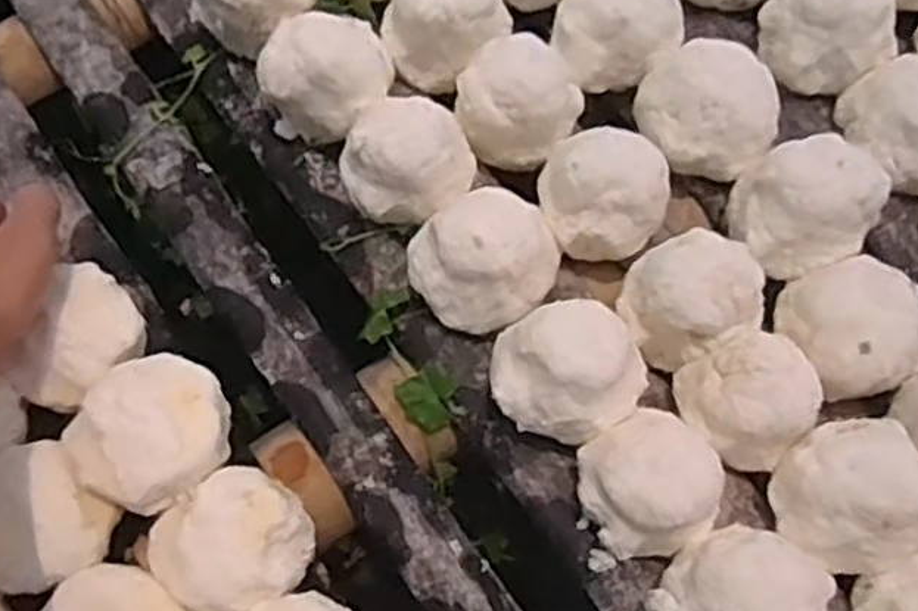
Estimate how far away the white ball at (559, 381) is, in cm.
50.6
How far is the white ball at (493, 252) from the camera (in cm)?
52.9
